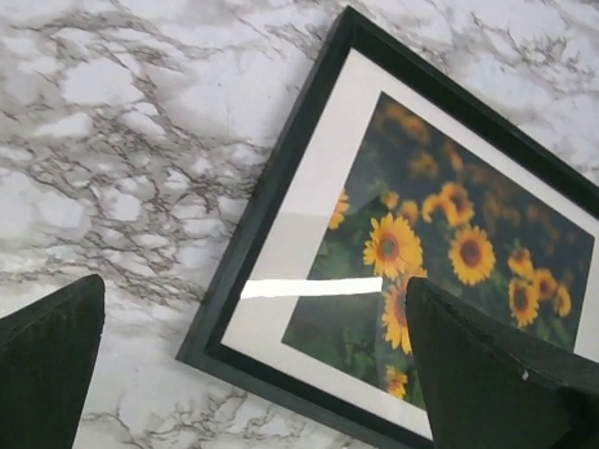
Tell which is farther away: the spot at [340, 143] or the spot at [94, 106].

The spot at [340, 143]

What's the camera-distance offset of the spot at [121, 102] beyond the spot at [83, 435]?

About 5.1 cm

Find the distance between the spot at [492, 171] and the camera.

About 52.6 cm

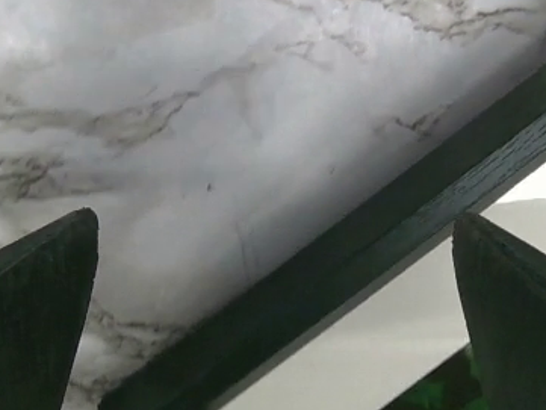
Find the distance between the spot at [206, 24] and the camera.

About 18.8 cm

